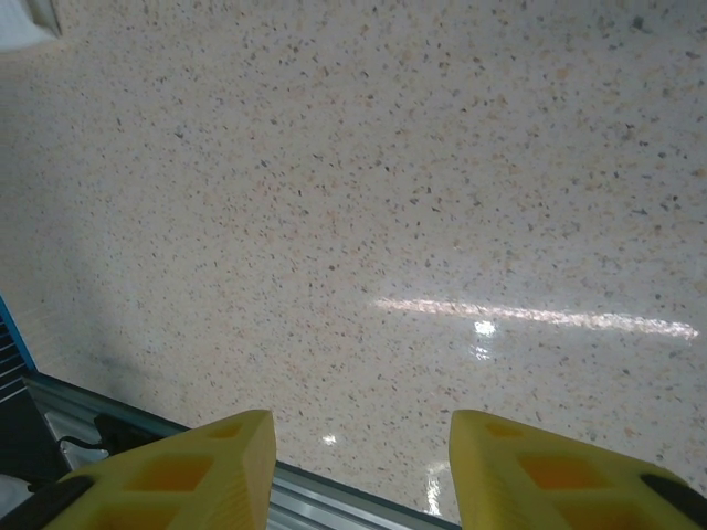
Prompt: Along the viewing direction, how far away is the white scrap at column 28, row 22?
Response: 30.5 cm

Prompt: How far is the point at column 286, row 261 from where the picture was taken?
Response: 27.9 cm

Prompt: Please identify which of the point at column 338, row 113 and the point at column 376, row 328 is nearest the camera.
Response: the point at column 338, row 113

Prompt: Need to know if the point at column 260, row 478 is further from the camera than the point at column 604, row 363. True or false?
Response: false

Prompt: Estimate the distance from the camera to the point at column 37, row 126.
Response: 36.7 cm

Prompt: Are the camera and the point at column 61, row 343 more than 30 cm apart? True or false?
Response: true

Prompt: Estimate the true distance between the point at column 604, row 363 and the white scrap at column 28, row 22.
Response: 42.6 cm

